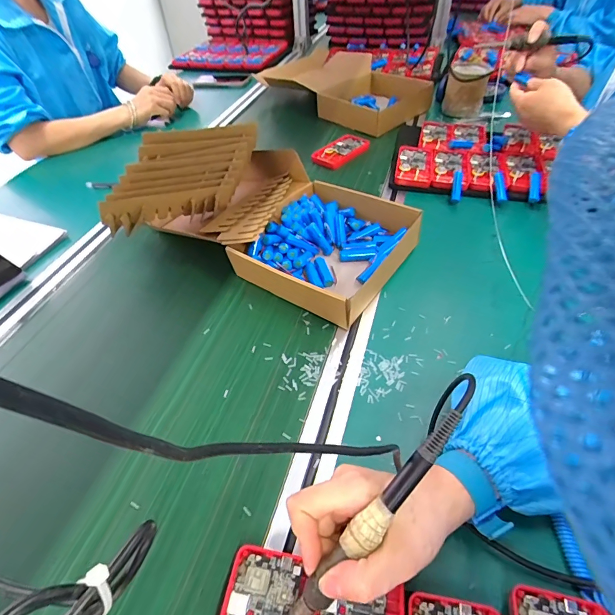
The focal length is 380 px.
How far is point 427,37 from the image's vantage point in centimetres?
128.6

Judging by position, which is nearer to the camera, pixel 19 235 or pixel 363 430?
pixel 363 430

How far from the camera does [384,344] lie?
0.443m

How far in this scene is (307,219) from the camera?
555 mm

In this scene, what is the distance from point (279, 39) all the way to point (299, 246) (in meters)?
1.337

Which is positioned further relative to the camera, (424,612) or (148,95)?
(148,95)

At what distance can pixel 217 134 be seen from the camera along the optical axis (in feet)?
1.888

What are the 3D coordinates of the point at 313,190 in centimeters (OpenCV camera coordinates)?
(1.0, -19.1, 61.6)

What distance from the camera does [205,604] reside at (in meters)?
0.294

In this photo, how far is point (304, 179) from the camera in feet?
2.023

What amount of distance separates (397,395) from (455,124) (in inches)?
26.82

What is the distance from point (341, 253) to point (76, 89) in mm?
955

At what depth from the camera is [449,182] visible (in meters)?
0.647

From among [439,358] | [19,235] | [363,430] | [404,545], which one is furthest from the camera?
[19,235]

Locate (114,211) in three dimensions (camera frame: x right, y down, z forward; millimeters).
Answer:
(-260, -129, 507)

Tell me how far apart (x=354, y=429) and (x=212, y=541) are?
0.159 meters

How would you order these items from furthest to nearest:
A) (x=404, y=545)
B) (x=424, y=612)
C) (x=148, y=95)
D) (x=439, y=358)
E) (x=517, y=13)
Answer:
(x=517, y=13), (x=148, y=95), (x=439, y=358), (x=424, y=612), (x=404, y=545)

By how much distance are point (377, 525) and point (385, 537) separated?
0.038ft

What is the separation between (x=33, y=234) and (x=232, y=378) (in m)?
0.469

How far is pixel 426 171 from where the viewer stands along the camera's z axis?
2.220 feet

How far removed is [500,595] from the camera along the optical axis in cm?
28.8

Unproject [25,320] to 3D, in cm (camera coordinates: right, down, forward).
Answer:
(-37.6, 1.7, 50.1)

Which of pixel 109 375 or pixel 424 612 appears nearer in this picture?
pixel 424 612
